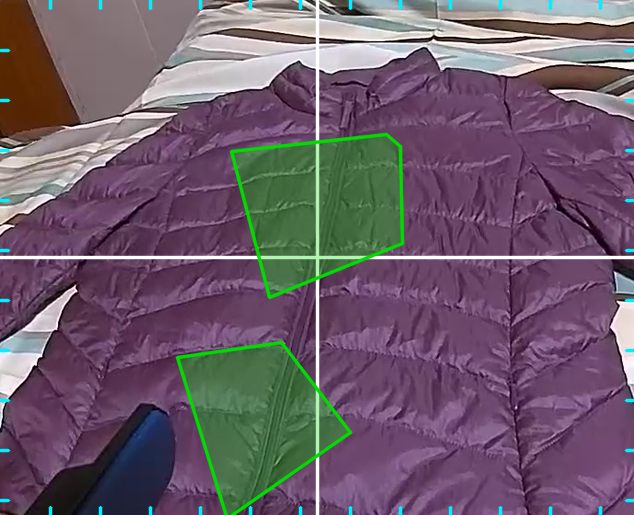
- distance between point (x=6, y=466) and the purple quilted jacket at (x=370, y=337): 27.7 centimeters
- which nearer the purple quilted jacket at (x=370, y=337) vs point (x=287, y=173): the purple quilted jacket at (x=370, y=337)
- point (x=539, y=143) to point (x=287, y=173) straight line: 23.5 centimeters
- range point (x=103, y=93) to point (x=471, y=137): 164.9 centimeters
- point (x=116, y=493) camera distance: 9.3 centimeters
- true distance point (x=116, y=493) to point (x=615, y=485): 27.8 centimeters
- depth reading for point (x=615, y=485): 26.6 centimeters
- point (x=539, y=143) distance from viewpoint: 47.2 centimeters
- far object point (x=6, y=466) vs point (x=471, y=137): point (x=471, y=137)
